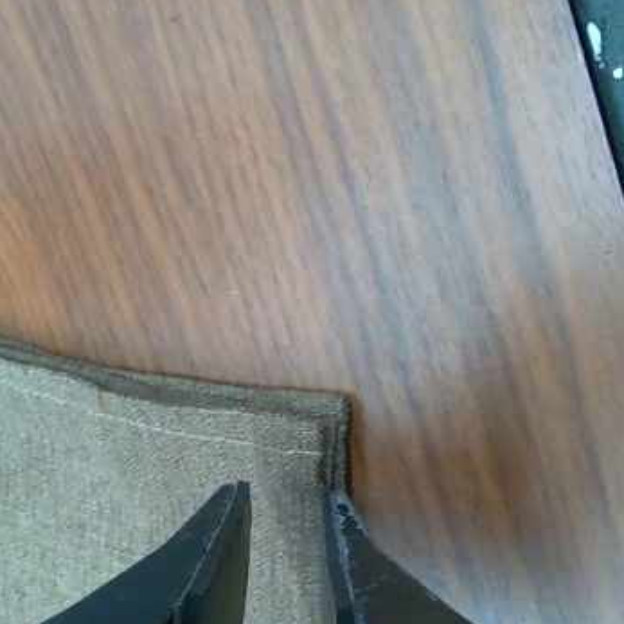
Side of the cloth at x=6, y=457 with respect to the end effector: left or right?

left

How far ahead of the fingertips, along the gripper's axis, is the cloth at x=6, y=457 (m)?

about 0.040 m

